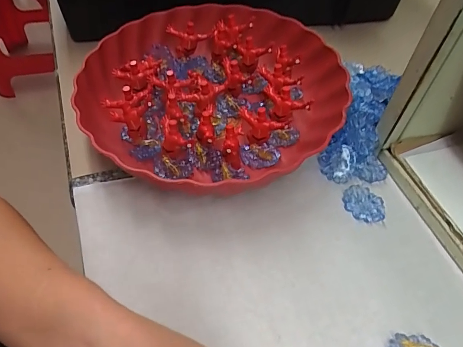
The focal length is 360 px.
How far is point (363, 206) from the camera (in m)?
0.31
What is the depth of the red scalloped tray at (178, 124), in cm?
34.6
